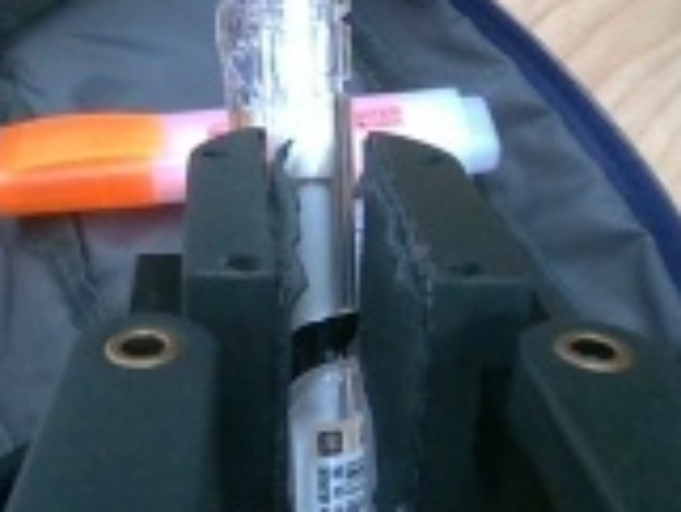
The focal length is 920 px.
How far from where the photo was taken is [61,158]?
8.35 inches

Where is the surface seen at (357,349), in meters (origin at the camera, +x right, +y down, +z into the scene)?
(0.002, 0.010, 0.104)

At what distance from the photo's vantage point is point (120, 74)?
24.2cm

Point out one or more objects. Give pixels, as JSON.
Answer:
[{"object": "clear pen", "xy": [306, 78]}]

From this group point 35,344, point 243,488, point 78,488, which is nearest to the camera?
point 78,488

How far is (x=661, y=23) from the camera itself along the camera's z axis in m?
0.277

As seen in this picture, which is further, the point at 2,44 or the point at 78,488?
the point at 2,44

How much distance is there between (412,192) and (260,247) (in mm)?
21

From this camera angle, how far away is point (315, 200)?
4.05 inches

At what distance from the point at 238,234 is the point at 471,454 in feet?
0.095

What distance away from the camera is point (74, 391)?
69 mm

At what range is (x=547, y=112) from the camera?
23.4 centimetres

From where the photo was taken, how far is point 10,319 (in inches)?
8.11

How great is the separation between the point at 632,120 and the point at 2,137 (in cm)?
17.0

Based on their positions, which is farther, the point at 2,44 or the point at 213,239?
the point at 2,44

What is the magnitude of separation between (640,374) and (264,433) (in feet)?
0.104

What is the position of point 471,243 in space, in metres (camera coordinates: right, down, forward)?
(0.012, -0.001, 0.087)

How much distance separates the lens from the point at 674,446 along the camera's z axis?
0.066 m
